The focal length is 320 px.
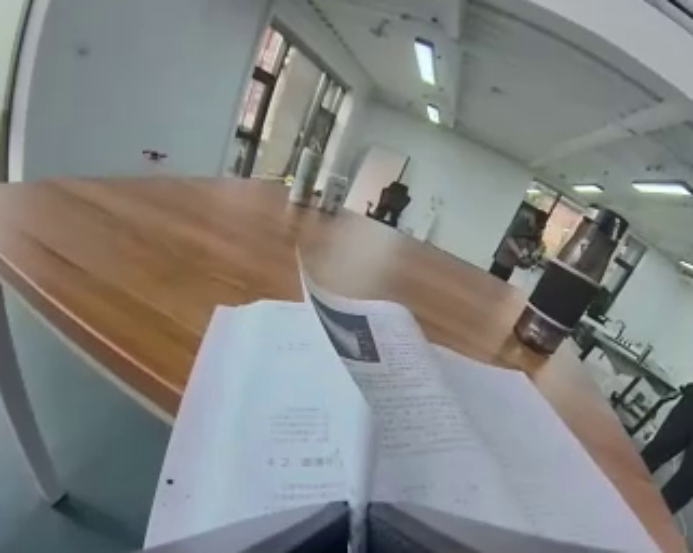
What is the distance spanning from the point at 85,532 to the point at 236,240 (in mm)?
799

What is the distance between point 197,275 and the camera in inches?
12.43

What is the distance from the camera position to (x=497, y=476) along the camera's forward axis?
172 mm

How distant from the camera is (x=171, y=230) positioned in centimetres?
40.9

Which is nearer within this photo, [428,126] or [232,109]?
[232,109]

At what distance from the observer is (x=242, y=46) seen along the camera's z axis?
319.4 centimetres

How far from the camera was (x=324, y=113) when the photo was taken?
593.0cm

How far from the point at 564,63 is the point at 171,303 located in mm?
3726

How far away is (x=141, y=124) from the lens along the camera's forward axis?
8.123 feet

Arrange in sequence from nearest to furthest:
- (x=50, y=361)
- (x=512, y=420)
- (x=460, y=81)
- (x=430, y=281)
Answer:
(x=512, y=420)
(x=430, y=281)
(x=50, y=361)
(x=460, y=81)

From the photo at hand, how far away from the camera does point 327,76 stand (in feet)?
18.037

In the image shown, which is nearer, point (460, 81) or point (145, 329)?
point (145, 329)

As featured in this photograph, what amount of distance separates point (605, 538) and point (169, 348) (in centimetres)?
34.3

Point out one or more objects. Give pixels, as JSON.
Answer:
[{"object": "walls", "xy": [130, 46]}]

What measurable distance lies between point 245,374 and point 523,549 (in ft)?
0.585

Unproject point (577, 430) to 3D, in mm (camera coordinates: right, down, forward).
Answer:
(259, 162, 289)

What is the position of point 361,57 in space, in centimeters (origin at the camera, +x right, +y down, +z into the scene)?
(23.0, -360.5, 502.8)

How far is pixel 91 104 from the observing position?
6.480 feet
